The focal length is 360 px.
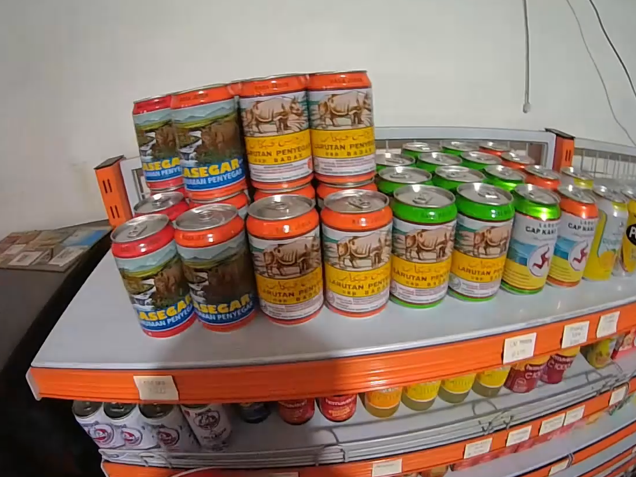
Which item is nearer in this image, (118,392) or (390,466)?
(118,392)

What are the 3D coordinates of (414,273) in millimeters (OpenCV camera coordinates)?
(91, 32, 328)

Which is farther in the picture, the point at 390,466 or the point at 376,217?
the point at 390,466

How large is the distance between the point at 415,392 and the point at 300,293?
24.2 centimetres

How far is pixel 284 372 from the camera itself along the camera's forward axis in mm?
303

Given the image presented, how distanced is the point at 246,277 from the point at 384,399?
9.98 inches

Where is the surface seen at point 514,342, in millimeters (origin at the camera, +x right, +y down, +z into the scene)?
(200, 99, 310)

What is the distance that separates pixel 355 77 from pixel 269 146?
0.345ft

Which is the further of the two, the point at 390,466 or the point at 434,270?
the point at 390,466

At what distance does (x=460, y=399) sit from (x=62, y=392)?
52.1 cm

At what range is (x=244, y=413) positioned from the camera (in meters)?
0.443

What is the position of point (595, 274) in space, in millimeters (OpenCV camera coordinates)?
(356, 35, 353)

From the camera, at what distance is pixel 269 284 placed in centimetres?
32.0

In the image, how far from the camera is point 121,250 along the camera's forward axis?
0.286 metres

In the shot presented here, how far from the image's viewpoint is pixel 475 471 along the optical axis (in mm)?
552

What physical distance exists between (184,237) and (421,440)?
15.37 inches

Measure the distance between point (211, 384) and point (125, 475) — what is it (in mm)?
280

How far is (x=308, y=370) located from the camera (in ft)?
1.000

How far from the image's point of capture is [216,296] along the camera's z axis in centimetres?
31.1

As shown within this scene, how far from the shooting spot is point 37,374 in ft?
0.952

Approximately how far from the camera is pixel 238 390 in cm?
30.4
